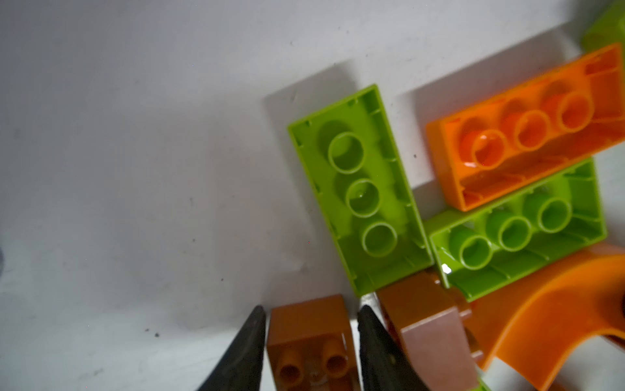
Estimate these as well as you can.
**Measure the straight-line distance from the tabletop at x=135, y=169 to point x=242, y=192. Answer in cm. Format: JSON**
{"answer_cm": 4.1}

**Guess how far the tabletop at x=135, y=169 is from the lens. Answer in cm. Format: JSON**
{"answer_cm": 8.4}

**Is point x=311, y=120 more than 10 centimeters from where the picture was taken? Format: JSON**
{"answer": false}

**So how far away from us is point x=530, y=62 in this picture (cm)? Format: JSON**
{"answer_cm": 8.5}

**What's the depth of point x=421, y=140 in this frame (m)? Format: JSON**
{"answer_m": 0.088}

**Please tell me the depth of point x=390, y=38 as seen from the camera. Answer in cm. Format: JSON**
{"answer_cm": 8.1}

